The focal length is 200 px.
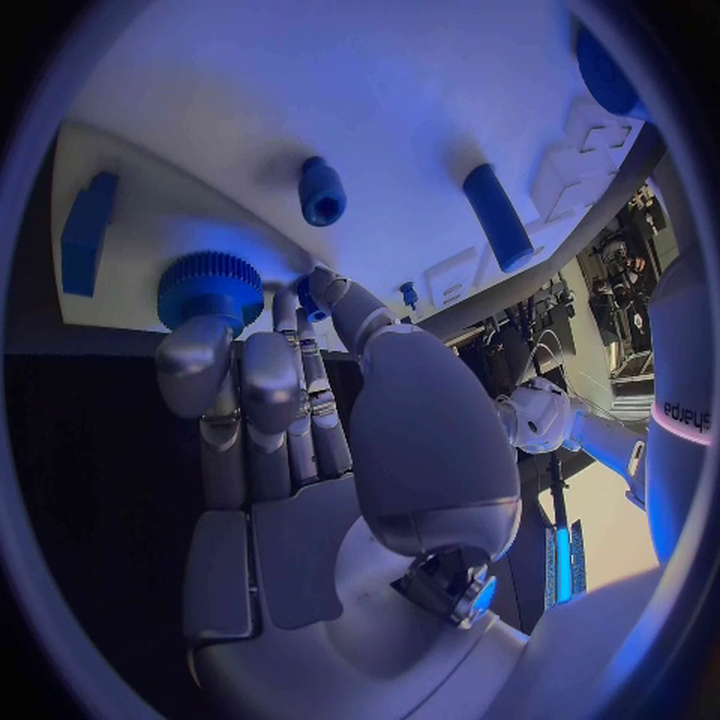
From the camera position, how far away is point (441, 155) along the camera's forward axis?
0.060 m

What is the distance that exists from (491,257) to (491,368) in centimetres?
237.6

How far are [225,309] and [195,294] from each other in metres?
0.017

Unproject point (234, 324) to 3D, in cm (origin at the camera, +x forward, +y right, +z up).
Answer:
(10.0, -6.6, 1.6)

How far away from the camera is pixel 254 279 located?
10.0 cm

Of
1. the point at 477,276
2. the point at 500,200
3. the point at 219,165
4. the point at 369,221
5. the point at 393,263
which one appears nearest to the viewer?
the point at 219,165

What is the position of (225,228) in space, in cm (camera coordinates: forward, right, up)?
(7.0, -5.5, 4.6)

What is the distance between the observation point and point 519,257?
61mm

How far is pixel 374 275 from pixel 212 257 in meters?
0.107

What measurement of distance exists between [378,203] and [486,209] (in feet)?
0.159

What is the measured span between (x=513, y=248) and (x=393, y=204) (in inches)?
2.19

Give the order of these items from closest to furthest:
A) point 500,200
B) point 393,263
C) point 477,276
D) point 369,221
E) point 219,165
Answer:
point 219,165 < point 500,200 < point 369,221 < point 393,263 < point 477,276

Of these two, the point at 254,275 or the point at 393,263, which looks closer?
the point at 254,275

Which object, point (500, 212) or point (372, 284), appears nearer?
point (500, 212)

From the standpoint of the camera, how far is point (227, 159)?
0.042 meters

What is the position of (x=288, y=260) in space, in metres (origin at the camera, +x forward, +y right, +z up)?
(0.107, -0.037, 0.046)

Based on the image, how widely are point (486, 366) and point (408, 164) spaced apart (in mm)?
2521

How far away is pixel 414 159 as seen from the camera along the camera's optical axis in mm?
62

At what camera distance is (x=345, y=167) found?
0.194 ft

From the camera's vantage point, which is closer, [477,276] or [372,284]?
[372,284]

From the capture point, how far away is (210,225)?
65 mm

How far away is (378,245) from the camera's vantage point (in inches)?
4.45

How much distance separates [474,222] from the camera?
0.112m
